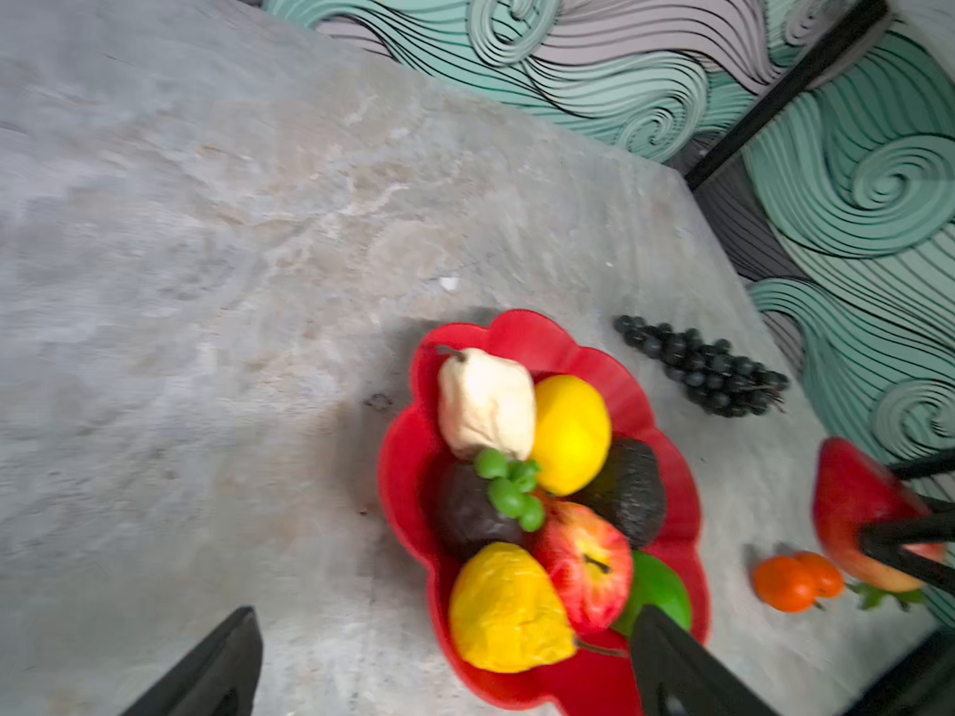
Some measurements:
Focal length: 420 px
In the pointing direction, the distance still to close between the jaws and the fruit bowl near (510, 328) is 24.4 cm.
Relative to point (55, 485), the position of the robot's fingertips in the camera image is lower.
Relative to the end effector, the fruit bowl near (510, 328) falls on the right.
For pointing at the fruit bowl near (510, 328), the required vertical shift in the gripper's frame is down.
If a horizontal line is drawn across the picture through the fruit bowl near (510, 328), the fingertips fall below it.
